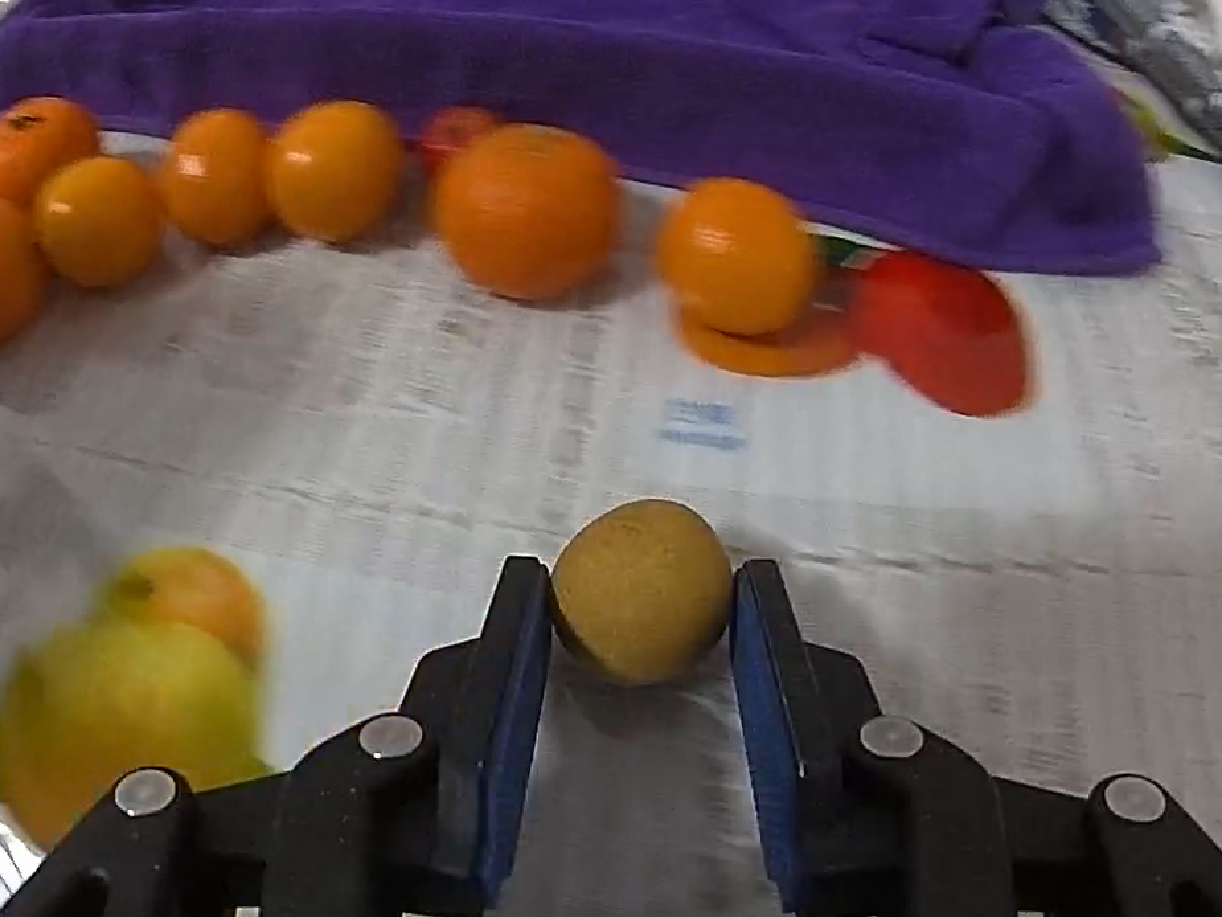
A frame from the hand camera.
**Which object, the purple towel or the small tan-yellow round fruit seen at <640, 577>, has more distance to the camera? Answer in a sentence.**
Ranking the purple towel and the small tan-yellow round fruit seen at <640, 577> by depth, the farther comes out as the purple towel.

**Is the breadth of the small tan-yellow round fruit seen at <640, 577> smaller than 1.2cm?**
no

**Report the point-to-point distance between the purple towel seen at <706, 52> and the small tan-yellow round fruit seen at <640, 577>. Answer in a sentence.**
The 3D distance between the purple towel seen at <706, 52> and the small tan-yellow round fruit seen at <640, 577> comes to 13cm.

